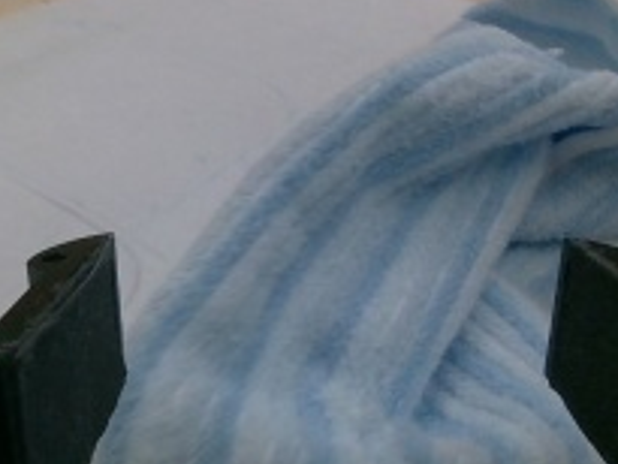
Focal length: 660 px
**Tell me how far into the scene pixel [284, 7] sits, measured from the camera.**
16.8 in

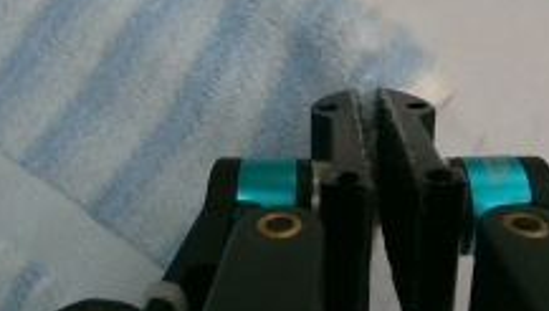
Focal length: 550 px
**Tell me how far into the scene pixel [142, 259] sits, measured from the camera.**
3.9 in

